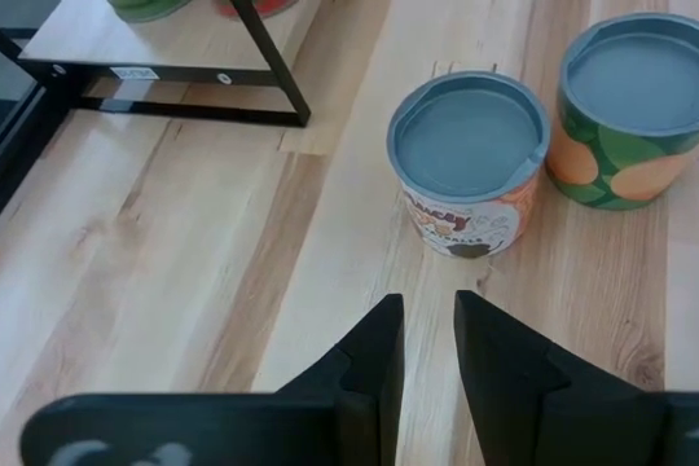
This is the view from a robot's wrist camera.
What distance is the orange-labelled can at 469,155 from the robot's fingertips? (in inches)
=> I estimate 3.4 inches.
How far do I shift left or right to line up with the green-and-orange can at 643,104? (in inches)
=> It comes to 3.6 inches to the right.
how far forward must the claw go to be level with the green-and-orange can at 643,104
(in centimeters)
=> Approx. 7.7 centimeters.
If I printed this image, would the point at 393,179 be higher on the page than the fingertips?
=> Yes.
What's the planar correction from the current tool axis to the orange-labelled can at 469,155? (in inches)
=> It's 0.9 inches to the right and 1.1 inches up in the gripper's frame.
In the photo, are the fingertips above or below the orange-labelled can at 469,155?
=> In the photo, the fingertips are below the orange-labelled can at 469,155.
